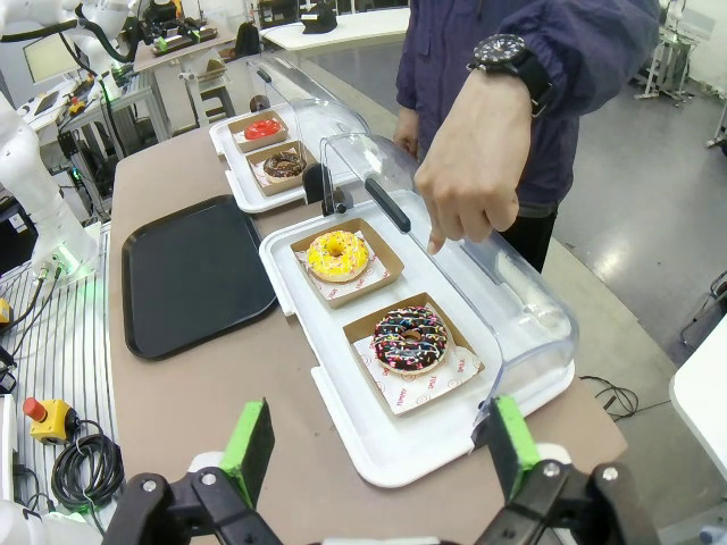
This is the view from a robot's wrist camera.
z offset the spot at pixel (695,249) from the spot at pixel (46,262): 62.5 cm
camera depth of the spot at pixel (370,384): 49.7 cm
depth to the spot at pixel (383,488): 41.2 cm
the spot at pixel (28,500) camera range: 52.5 cm
